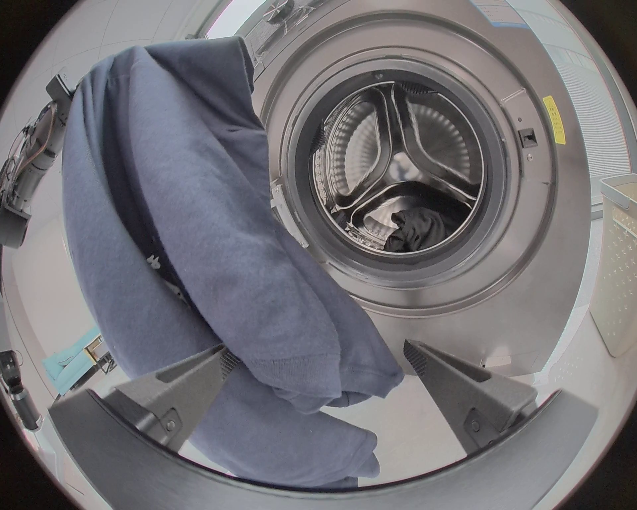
The point at column 468, row 178 lies at roughly 34.1 centimetres from the camera.
From the point at column 408, row 303 to the point at column 394, row 392 it is 27.2 centimetres.
The distance from the camera to the point at column 379, row 142 is 40.8 centimetres.
In camera coordinates, the point at column 317, row 215 has a depth of 32.6 centimetres.
The distance between the lens and the point at column 277, row 159 is 28.0 centimetres.
